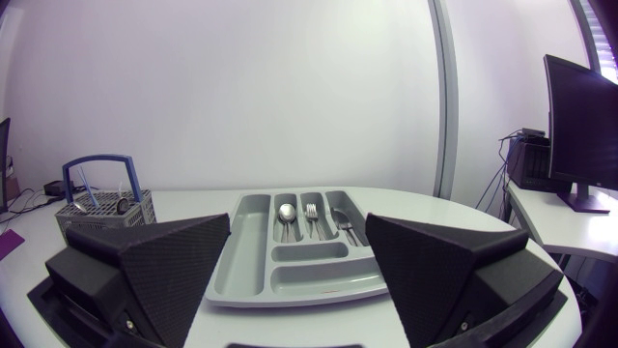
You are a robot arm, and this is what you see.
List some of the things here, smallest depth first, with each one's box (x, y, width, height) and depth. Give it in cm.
metal spoon: [116, 181, 14, 34], 29.1 cm
gray cutlery tray: [206, 190, 181, 117], 34.6 cm
metal spoon: [278, 204, 17, 39], 53.4 cm
metal fork: [305, 204, 21, 37], 54.5 cm

